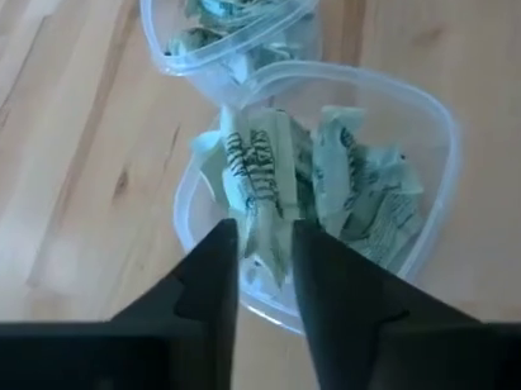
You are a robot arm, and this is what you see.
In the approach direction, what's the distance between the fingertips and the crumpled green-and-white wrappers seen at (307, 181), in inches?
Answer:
1.4
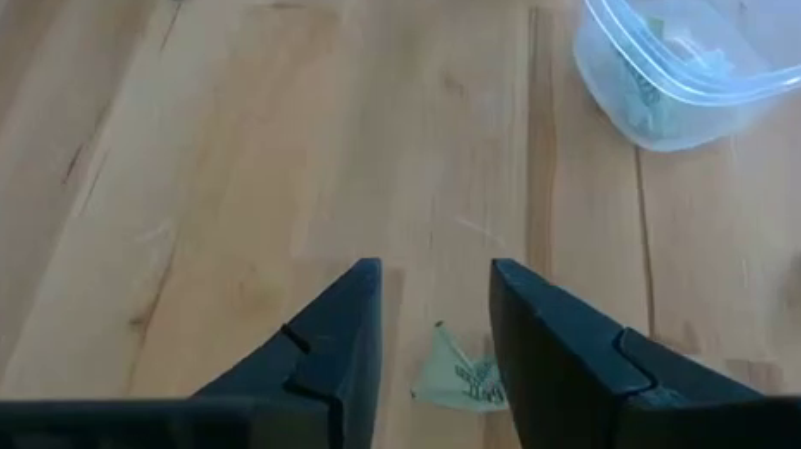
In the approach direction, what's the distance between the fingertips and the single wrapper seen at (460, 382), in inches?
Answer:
2.3
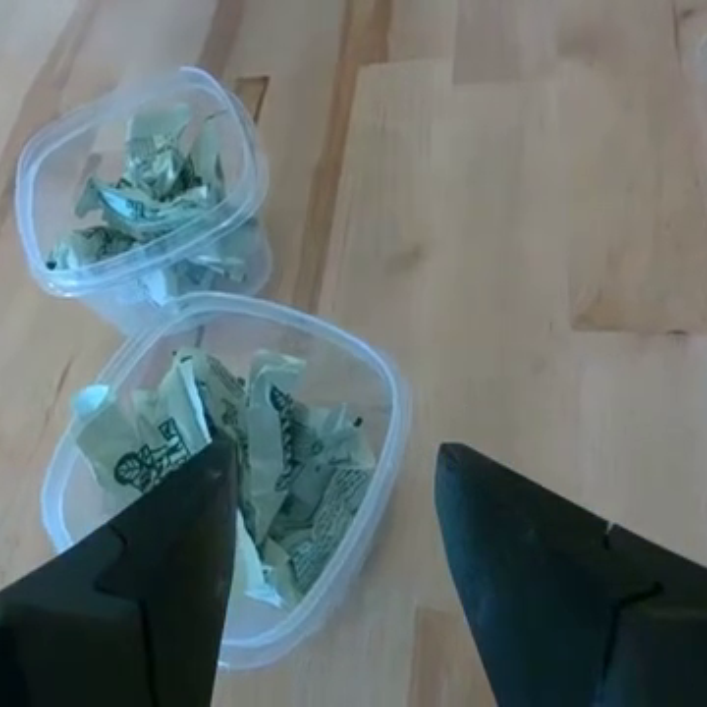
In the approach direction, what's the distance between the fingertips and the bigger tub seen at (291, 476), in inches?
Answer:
2.1
